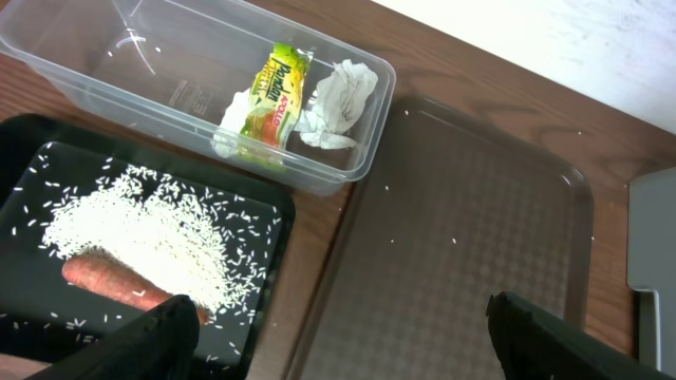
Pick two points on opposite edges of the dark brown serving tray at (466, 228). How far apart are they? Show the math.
Actual span ≈ 30.7 cm
Edges: (339, 232), (583, 320)
Span in the image = √((583 − 339)² + (320 − 232)²) = 259 px
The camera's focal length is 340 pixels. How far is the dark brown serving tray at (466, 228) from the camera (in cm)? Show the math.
Distance = focal length × actual span ÷ span in the image = 340 × 30.7 ÷ 259 = 40.3 cm
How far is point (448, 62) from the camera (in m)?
0.478
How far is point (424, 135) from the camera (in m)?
0.433
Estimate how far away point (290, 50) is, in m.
0.346
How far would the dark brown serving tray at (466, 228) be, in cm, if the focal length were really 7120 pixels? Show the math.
Distance = focal length × actual span ÷ span in the image = 7120 × 30.7 ÷ 259 = 844.0 cm
